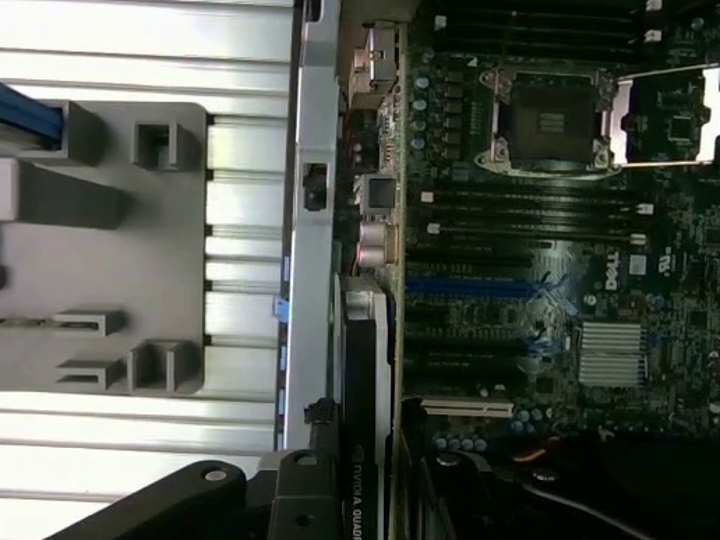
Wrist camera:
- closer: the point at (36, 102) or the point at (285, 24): the point at (36, 102)
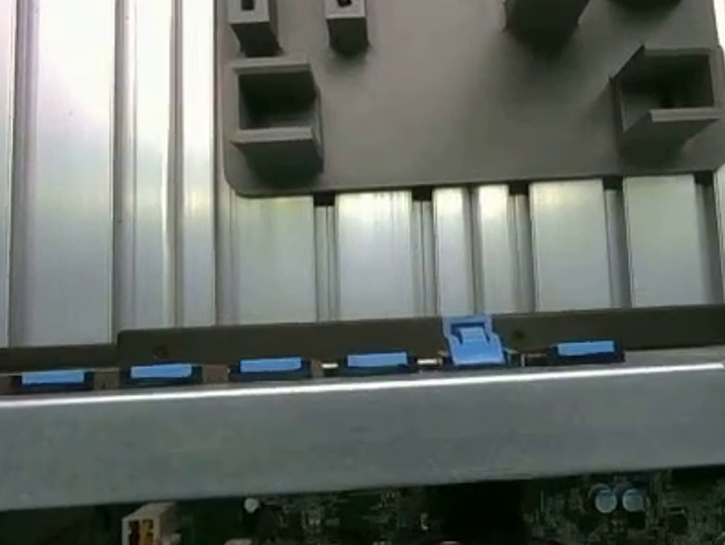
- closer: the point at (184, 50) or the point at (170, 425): the point at (170, 425)
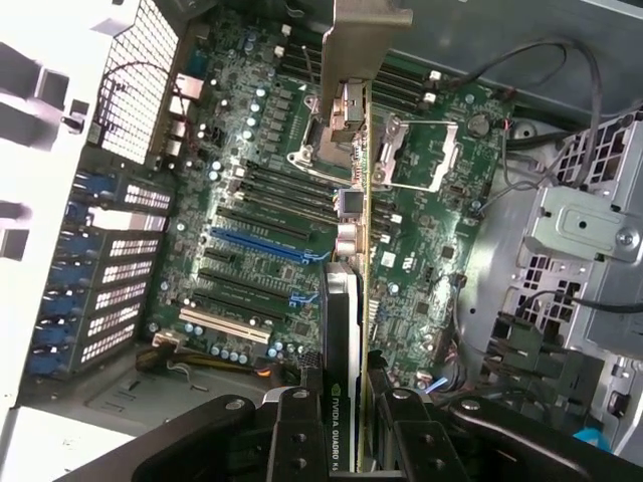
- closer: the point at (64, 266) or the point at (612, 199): the point at (64, 266)
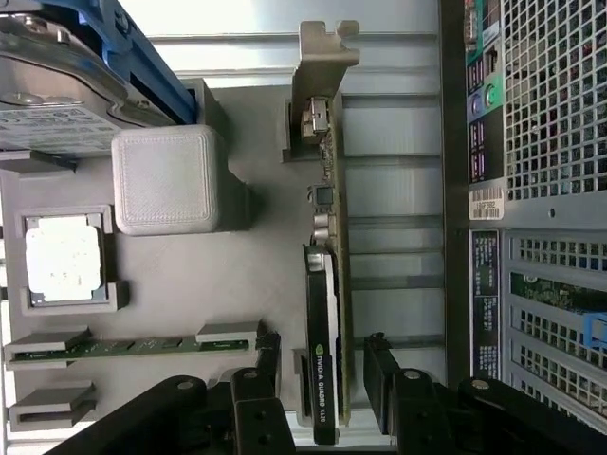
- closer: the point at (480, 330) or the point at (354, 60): the point at (354, 60)
